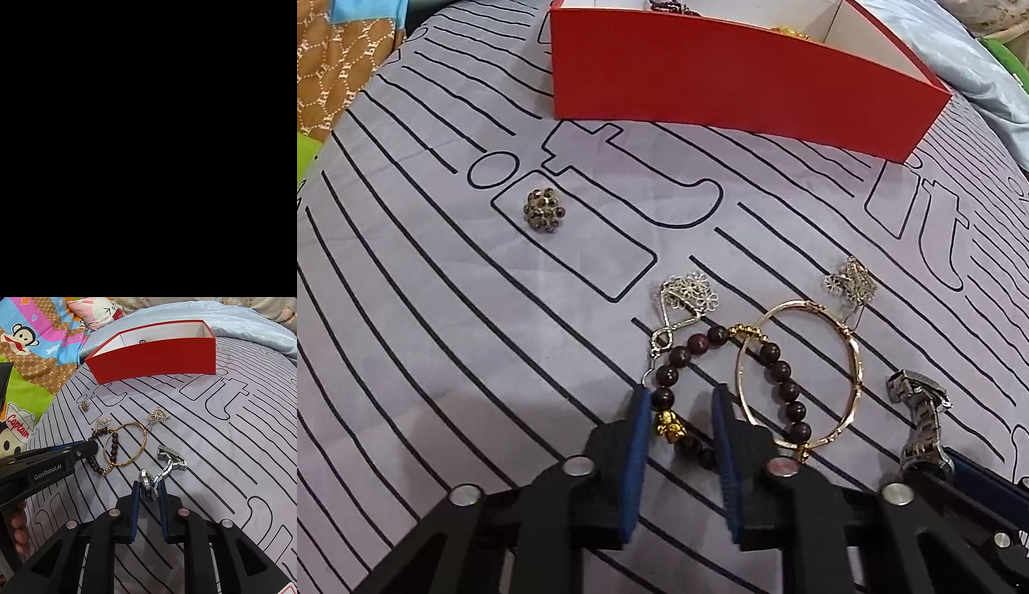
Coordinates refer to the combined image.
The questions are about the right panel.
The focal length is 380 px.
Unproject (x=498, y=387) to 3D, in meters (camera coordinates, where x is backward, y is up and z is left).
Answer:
(-0.122, -0.032, 0.058)

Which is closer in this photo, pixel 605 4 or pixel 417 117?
pixel 417 117

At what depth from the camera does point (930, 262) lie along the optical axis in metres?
0.18

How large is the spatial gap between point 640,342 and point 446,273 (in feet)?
0.28

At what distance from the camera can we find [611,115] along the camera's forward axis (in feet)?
0.60

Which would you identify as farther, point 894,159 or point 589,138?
point 894,159

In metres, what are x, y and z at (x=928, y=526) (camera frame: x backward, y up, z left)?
(-0.051, -0.046, -0.052)

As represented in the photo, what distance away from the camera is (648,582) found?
9.9cm

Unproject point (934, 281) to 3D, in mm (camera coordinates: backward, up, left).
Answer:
(-171, 9, -150)

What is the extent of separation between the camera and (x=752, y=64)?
0.15m

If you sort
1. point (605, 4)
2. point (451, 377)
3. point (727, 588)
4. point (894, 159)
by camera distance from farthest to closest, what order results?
point (605, 4) → point (894, 159) → point (451, 377) → point (727, 588)

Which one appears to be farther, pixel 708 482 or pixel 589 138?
pixel 589 138

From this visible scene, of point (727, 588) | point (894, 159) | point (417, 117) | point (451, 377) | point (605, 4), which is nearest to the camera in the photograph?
point (727, 588)

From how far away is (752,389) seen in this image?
13.5 centimetres

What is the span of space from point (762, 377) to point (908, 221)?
0.457ft

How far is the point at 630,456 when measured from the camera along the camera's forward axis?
86mm

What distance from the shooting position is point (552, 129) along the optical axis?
7.08 inches

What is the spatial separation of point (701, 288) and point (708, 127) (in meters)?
0.10

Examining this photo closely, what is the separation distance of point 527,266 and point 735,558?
0.439 ft

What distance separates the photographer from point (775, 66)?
0.505 feet

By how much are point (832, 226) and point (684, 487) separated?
0.14m

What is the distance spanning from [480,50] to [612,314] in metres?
0.23

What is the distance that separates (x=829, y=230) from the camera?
17.2 cm
